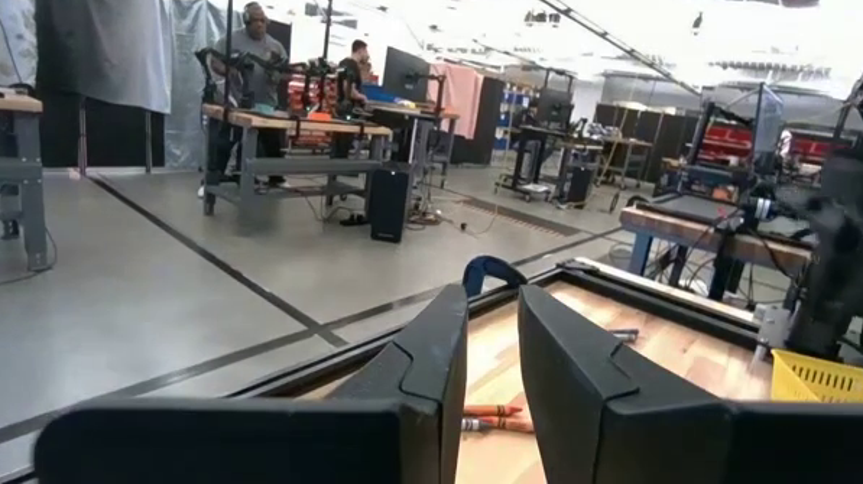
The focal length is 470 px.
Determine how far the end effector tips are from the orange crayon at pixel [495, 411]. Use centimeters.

About 35.3 centimeters

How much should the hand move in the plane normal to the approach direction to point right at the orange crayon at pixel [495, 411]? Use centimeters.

Right 2.6 centimeters / down 24.9 centimeters

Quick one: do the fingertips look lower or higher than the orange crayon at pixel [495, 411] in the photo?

Higher

